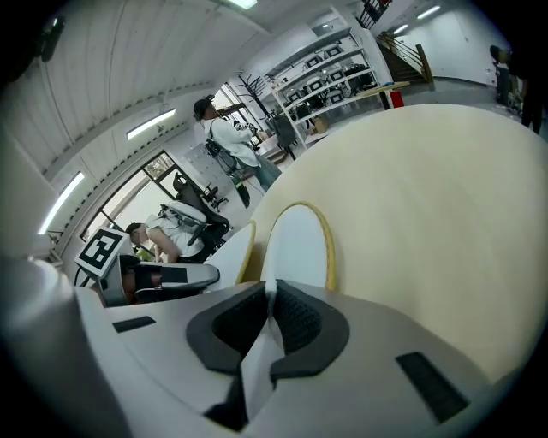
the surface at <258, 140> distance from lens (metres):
7.57
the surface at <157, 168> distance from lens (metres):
3.18
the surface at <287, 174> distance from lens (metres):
0.47
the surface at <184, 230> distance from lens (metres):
1.11
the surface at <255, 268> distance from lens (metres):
0.27
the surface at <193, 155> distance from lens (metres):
3.50
